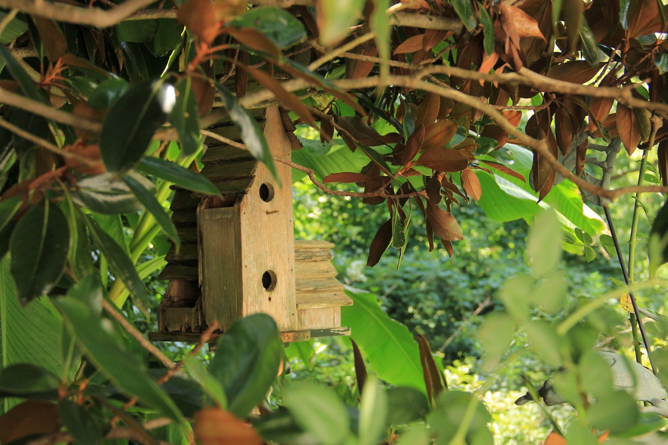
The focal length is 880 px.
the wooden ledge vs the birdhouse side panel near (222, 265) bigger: wooden ledge
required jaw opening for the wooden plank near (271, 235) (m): 0.10
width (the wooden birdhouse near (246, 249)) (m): 0.32
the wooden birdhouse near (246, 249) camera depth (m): 1.62
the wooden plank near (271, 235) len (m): 0.42
